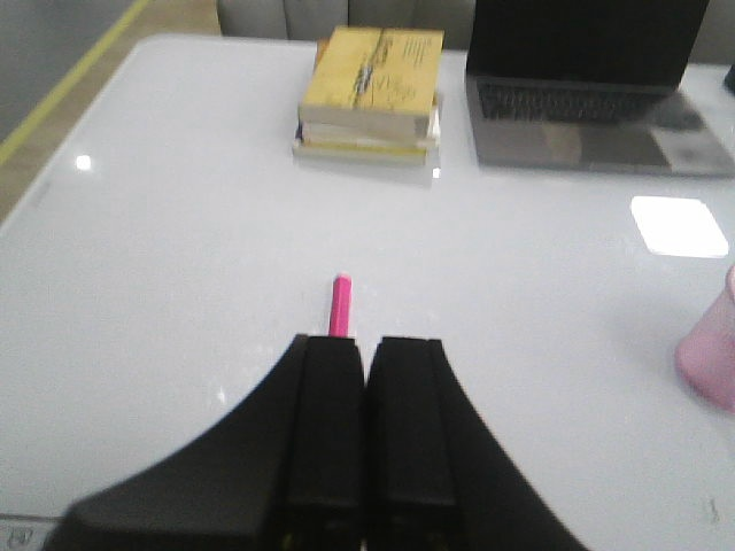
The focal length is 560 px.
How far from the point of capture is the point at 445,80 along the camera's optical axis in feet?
2.550

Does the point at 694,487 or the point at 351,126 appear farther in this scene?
the point at 351,126

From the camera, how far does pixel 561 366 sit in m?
0.458

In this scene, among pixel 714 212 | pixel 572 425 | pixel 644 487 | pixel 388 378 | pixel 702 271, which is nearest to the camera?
pixel 388 378

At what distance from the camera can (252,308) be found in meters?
0.484

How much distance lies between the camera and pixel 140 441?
0.397m

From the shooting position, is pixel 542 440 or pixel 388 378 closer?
pixel 388 378

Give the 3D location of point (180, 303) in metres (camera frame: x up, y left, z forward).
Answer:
(-0.046, 0.161, 0.484)

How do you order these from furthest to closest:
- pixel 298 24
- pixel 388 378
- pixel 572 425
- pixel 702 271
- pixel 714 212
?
pixel 298 24, pixel 714 212, pixel 702 271, pixel 572 425, pixel 388 378

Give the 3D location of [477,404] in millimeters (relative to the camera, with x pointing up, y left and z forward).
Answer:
(-118, -83, 431)

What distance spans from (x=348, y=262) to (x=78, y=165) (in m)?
0.317

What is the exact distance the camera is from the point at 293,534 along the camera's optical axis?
73mm

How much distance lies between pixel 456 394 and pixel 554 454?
0.354 meters

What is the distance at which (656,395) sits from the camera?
445 millimetres

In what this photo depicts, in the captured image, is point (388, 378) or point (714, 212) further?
point (714, 212)

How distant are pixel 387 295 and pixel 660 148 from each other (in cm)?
39.9

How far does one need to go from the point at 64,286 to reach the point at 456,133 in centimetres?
45.1

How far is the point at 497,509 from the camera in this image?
0.071 metres

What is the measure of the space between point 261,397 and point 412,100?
21.77 inches

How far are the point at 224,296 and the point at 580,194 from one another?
387mm

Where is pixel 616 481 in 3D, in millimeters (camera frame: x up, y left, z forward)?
(-161, -172, 395)

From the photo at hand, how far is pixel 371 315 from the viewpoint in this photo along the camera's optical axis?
484mm

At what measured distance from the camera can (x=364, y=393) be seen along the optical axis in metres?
0.097
